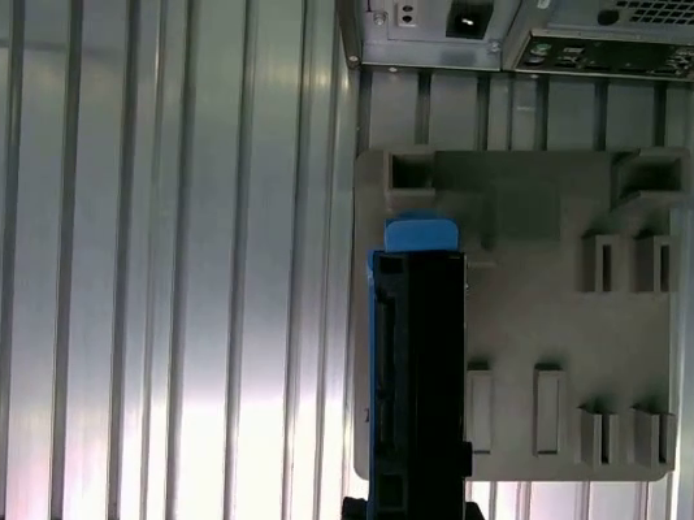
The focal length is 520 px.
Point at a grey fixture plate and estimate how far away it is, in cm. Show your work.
Pixel: (572, 260)
Edge pixels: (520, 152), (520, 479)
Span in pixels = 479 - 152 = 327 px
Actual span: about 21.6 cm
Depth = focal length * actual span / span in pixels = 520 * 21.6 / 327 = 34.3 cm
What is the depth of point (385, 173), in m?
0.304
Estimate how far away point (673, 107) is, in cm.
34.3
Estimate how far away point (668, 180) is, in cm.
31.1
